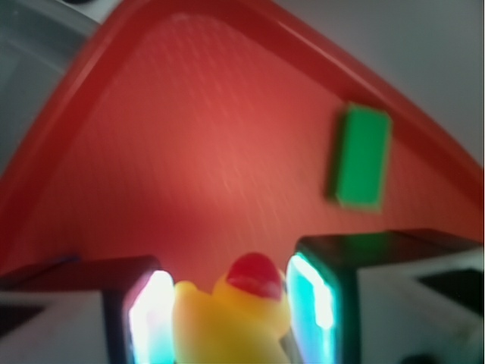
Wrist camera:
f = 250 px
Operator: Please report the distance between the lens and pixel 249,239. Give it in mm. Leave out the unit.
Robot: 150
Operator: I want to know how far pixel 379,216 is from the camera. Give it in mm. Leave out the unit.
Robot: 161
Operator: What's the distance to pixel 247,46 from the camera position in mm? Leave out the unit.
Robot: 147
Operator: How far is pixel 43,252 from where the picture was taken in mm? Leave out the unit.
Robot: 136
Operator: From where this photo was taken, how far away is pixel 290,76 in mm? Leave out the unit.
Robot: 151
Operator: Find the depth of pixel 407,159. Give it in mm. Leave out the unit.
Robot: 163
Operator: how far away is pixel 266,40 from pixel 249,239
Give it in mm. Leave out the unit.
Robot: 119
